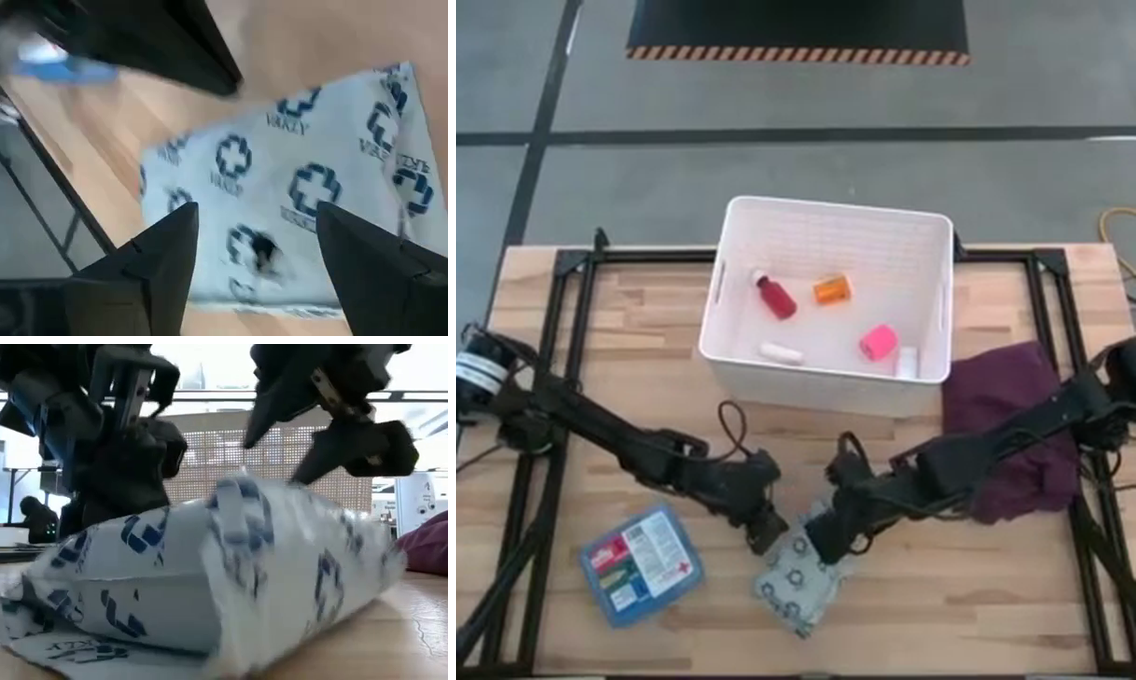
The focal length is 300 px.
1. Is point (x=139, y=18) farther from the camera than the packet at (x=293, y=195), or is it the other way around?
the packet at (x=293, y=195)
2. Depth of point (x=161, y=127) from the viewer?
23.6 cm
3. Tell which is farther away: point (x=302, y=184) or point (x=93, y=134).
point (x=93, y=134)
4. What's the depth to point (x=72, y=161)?
31.9 cm
5. how far apart point (x=401, y=231) and the packet at (x=293, y=195)
5.8 cm
